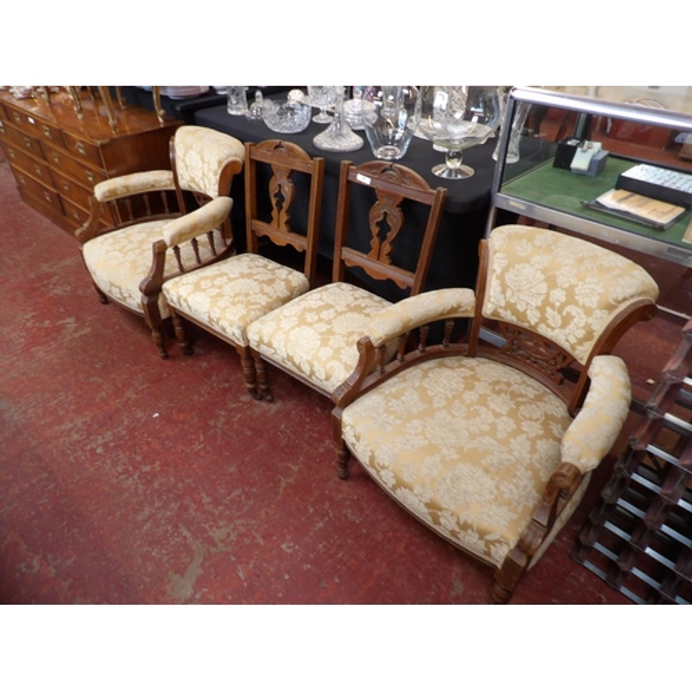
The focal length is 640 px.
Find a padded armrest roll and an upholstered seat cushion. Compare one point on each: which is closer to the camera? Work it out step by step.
Padded armrest roll: at (598, 414), depth ≈ 136.6 cm
Upholstered seat cushion: at (461, 447), depth ≈ 151.2 cm
Comparison: 136.6 < 151.2
Closer: padded armrest roll
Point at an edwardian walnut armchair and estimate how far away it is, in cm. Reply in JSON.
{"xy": [498, 395], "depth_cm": 164.5}
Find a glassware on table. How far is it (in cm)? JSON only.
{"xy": [458, 122], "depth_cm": 196.6}
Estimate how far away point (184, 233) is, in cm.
211.0
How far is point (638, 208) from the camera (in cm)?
162.3
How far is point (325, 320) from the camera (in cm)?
189.2
